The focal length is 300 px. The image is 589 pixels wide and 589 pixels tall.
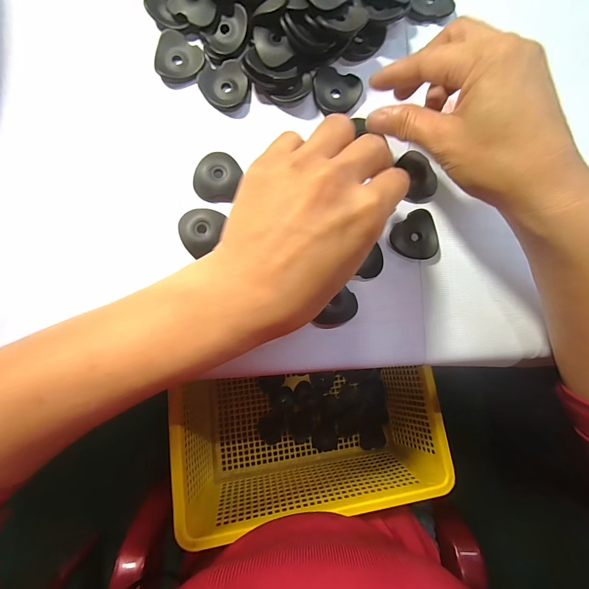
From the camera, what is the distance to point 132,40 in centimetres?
28.2

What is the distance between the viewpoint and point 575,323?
0.175 metres

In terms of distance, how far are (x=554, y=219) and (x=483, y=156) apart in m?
0.046

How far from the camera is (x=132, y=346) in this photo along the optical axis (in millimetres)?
133

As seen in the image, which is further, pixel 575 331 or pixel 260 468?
pixel 260 468

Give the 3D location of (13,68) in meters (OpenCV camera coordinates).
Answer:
(-0.209, -0.168, 0.224)

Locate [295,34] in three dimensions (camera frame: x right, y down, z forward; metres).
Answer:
(0.000, -0.174, 0.201)

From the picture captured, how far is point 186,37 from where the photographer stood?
0.724 feet

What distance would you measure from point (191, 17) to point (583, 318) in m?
0.316

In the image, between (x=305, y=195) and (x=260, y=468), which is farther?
(x=260, y=468)

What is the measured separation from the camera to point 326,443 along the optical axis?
1.381ft

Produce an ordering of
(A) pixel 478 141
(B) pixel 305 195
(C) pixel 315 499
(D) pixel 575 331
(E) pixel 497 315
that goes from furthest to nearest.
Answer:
(C) pixel 315 499
(E) pixel 497 315
(D) pixel 575 331
(A) pixel 478 141
(B) pixel 305 195

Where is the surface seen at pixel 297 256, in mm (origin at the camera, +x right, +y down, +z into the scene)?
(1, -16, 125)

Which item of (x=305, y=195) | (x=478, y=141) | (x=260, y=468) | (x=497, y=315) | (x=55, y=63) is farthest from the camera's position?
(x=260, y=468)

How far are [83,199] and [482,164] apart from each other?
0.321 metres

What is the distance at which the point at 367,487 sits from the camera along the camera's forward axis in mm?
345

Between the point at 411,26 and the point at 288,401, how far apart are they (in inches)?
16.47

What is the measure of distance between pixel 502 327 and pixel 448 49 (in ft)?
0.599

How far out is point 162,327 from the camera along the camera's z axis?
13.4 cm

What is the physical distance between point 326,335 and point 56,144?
27.4 cm

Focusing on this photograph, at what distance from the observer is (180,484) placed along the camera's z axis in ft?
0.996

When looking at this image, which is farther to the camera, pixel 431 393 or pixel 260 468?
pixel 260 468

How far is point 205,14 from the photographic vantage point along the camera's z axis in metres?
0.212
